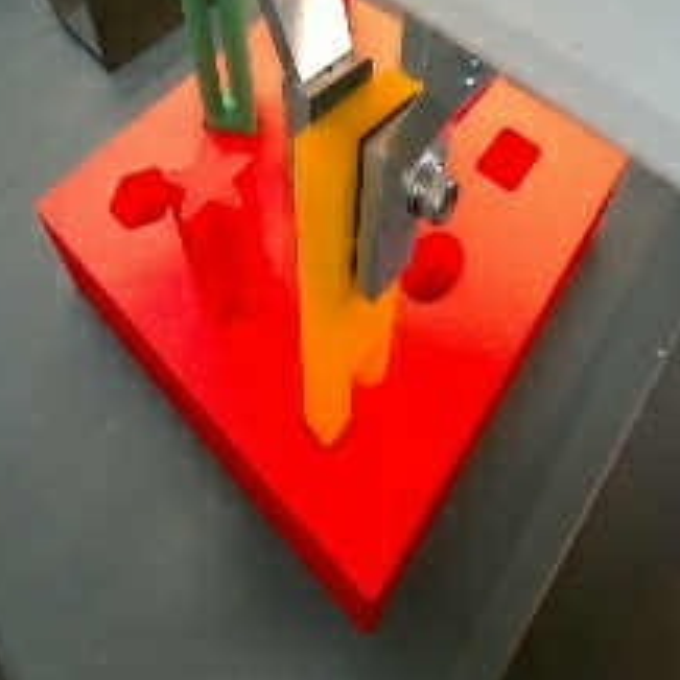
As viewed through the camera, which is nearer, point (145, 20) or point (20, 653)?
point (20, 653)

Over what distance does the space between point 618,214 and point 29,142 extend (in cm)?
41.2

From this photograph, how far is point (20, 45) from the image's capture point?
40.8 cm

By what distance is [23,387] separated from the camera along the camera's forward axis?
262 mm

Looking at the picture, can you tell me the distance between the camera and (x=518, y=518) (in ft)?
0.762

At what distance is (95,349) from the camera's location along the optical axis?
0.273m

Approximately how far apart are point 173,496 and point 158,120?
16.1cm

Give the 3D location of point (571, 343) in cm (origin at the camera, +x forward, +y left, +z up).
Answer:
(27.5, -12.8, -0.1)

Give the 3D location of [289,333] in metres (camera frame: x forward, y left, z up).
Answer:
(0.217, 0.022, 0.002)

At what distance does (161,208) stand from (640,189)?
30.5cm

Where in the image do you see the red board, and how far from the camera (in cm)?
[462,408], 20.2 cm

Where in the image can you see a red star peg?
(220, 236)

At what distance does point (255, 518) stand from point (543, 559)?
0.438 ft

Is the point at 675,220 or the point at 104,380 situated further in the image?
the point at 675,220

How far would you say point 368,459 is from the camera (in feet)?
0.631

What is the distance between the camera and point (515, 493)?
0.238m

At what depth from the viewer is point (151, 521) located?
231 millimetres

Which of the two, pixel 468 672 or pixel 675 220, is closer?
pixel 468 672

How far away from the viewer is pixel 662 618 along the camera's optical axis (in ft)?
0.507

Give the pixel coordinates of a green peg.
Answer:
(220, 32)
